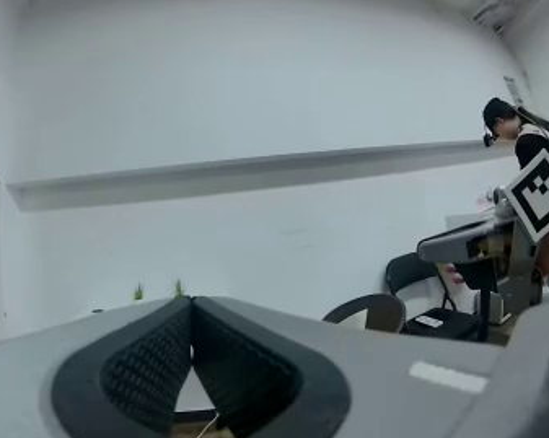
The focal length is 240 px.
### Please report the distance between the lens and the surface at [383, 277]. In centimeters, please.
about 169.3 cm

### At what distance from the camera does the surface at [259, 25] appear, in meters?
about 1.400 m

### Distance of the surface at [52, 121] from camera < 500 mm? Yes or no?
no

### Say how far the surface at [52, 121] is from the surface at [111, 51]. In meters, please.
about 0.593 m

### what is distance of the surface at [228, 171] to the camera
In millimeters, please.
about 1414 mm

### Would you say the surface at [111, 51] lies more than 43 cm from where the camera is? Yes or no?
yes

